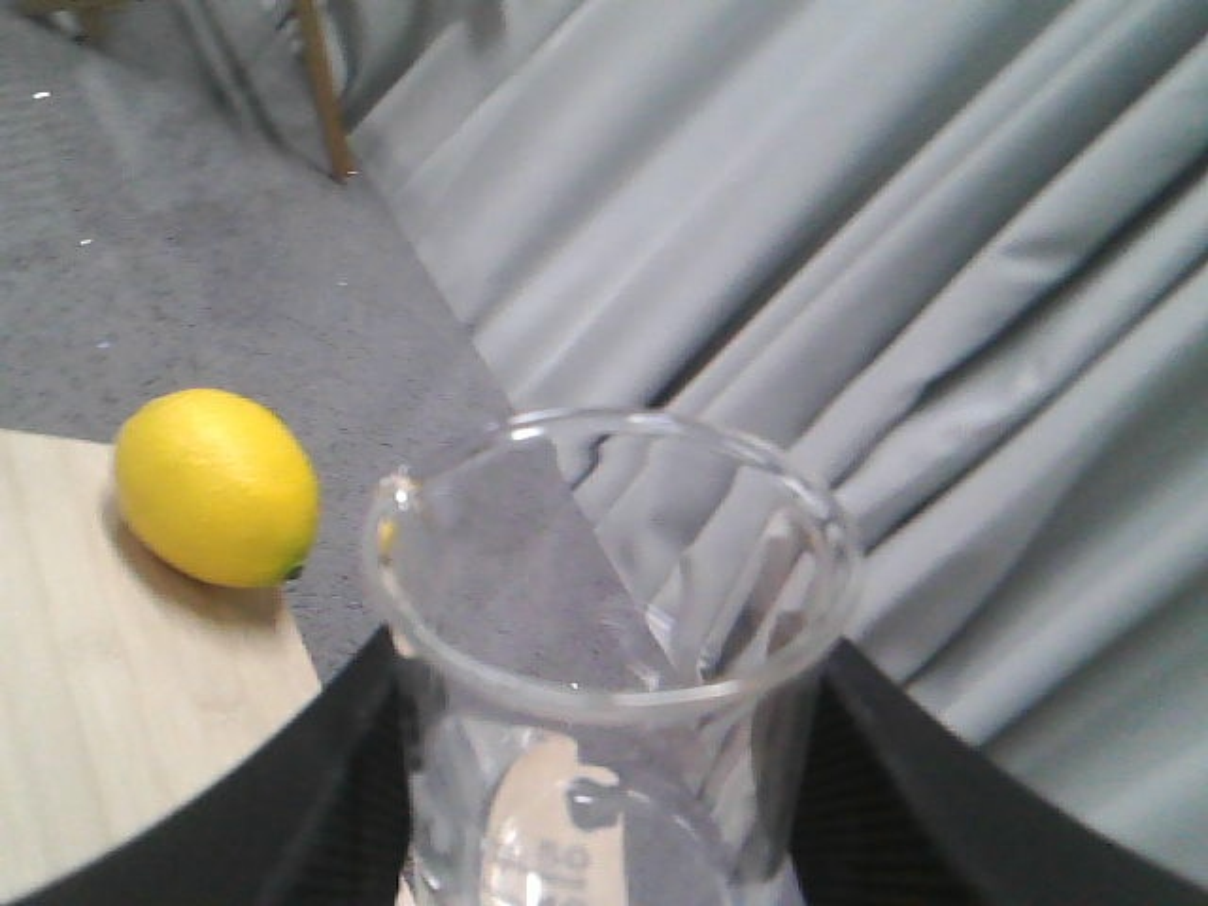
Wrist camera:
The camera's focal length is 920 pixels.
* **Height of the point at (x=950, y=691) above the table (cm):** 13.7
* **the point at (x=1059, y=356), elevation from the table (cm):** 31.4
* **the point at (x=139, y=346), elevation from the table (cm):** 0.0
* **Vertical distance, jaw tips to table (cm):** 22.9
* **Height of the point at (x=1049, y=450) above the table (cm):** 27.4
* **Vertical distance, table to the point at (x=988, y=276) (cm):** 32.0
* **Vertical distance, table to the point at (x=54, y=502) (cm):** 2.3
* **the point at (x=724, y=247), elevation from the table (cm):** 21.5
